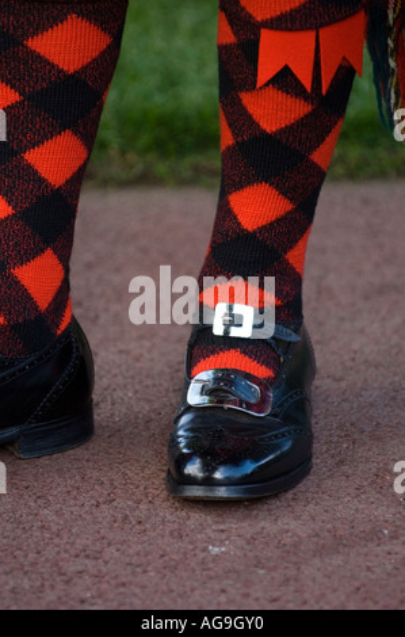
* **nearest pick (the point at (320, 403), the shoe toe cap located at (235, 447)):** The shoe toe cap located at (235, 447)
* **measured depth of the red ribbon tab located at (305, 50):** 1.09 m
* **depth of the shiny patent leather shoe located at (244, 427):** 1.15 m
* **3D distance between the red ribbon tab located at (305, 50) and the shiny patent leather shoe located at (244, 427):** 0.29 m
* **spatial distance the point at (239, 468) to the shoe toe cap located at (235, 447):** 0.02 m
* **estimated depth of the shoe sole located at (239, 489):** 1.12 m
